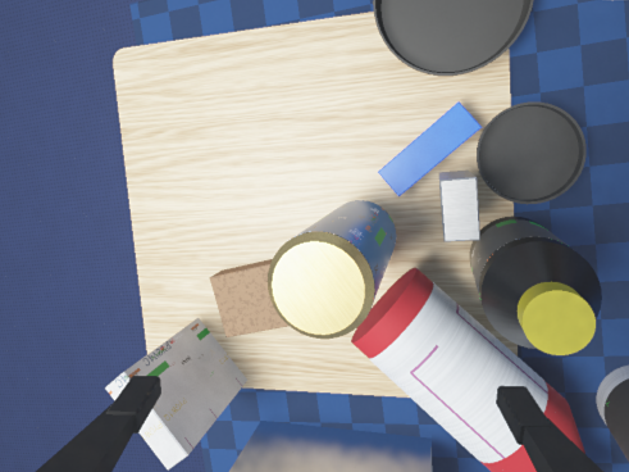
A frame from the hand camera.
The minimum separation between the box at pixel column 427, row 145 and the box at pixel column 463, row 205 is 5mm.
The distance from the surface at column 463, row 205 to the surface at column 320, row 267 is 94mm.
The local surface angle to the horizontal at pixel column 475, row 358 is 42 degrees.
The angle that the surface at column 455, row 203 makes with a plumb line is 90 degrees.
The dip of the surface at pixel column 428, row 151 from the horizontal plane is 0 degrees.
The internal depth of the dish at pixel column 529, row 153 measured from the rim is 8mm.
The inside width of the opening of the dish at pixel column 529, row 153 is 64mm.
